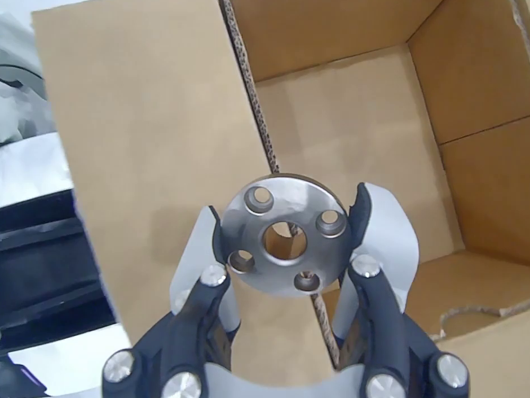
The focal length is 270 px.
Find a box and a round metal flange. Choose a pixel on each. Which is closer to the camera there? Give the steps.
Box: at (482, 79), depth ~ 25.3 cm
Round metal flange: at (295, 201), depth ~ 10.7 cm
Depths: 10.7 < 25.3
Answer: round metal flange
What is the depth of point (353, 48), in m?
0.318
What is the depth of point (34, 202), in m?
0.541
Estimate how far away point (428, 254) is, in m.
0.360
